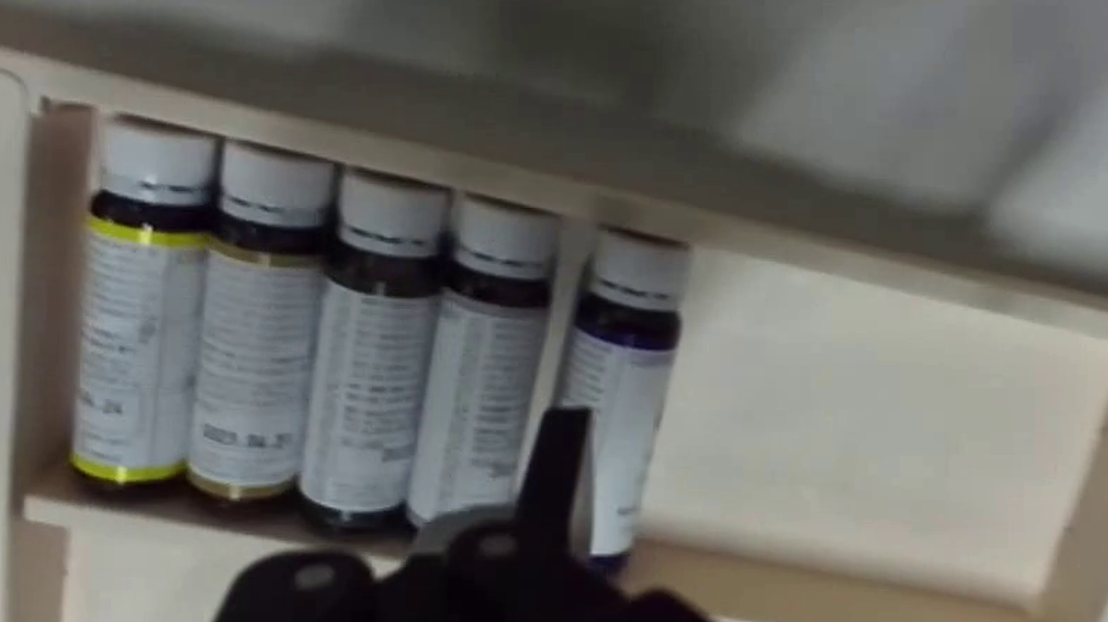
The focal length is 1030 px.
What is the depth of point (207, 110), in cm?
20.2
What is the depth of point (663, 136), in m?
0.232
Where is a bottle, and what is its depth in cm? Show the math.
Position in the image: (378, 312)
Endpoints: (349, 531), (397, 179)
Size in pixels = √((397 − 349)² + (531 − 179)²) = 355 px
Physical size ≈ 8.0 cm
Depth = focal length × physical size / size in pixels = 1030 × 8.0 / 355 = 23.2 cm
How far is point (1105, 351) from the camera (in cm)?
25.5
